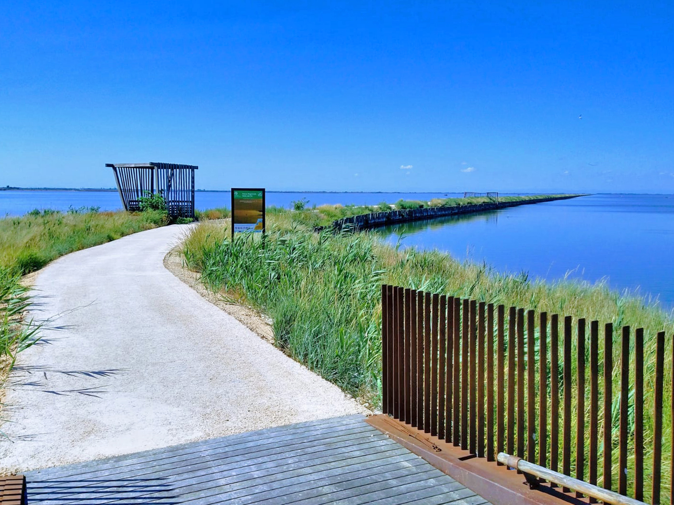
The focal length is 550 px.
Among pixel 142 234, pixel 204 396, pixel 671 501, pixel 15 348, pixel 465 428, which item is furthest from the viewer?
pixel 142 234

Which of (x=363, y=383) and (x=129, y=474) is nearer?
(x=129, y=474)

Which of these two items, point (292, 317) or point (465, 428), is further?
point (292, 317)

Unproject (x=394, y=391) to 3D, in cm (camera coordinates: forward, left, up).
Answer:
(490, -51, -124)

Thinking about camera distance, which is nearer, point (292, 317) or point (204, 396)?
point (204, 396)

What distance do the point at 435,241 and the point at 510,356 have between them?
1184 inches

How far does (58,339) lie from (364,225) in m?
37.9

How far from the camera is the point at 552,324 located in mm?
3349

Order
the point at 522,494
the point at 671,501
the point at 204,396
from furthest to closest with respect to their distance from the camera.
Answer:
1. the point at 204,396
2. the point at 522,494
3. the point at 671,501

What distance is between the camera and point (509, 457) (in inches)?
141

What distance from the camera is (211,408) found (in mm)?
5271

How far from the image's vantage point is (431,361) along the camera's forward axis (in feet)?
14.4

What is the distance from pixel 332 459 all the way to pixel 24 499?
207cm

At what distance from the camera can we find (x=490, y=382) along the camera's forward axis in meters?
3.80

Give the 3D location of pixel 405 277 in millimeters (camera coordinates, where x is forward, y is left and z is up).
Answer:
(10918, -1359, -504)

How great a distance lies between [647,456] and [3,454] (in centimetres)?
511

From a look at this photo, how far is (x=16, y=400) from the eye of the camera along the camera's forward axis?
17.5 feet

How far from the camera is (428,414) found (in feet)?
14.6

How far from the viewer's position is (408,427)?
461 cm

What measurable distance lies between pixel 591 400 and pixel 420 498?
50.1 inches

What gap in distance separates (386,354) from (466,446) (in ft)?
3.73

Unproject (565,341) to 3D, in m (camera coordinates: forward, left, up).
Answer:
(3.30, -1.36, -0.53)

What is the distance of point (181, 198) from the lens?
2926 centimetres
